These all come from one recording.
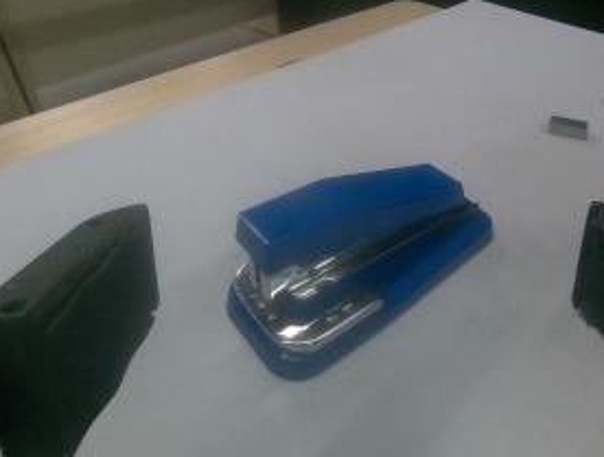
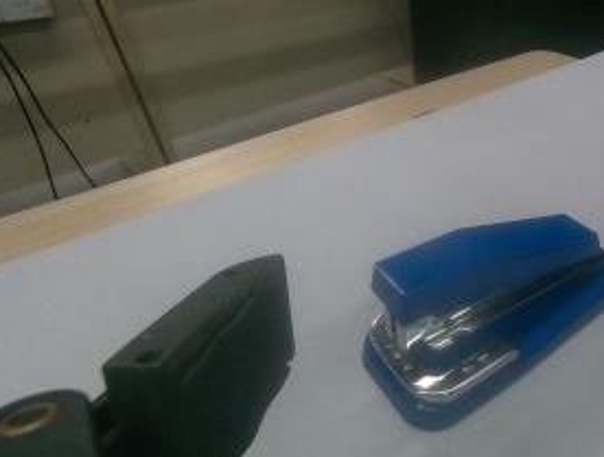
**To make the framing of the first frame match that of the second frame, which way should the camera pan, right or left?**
Left.

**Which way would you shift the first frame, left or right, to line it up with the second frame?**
Right.

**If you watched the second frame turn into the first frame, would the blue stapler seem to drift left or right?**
Left.

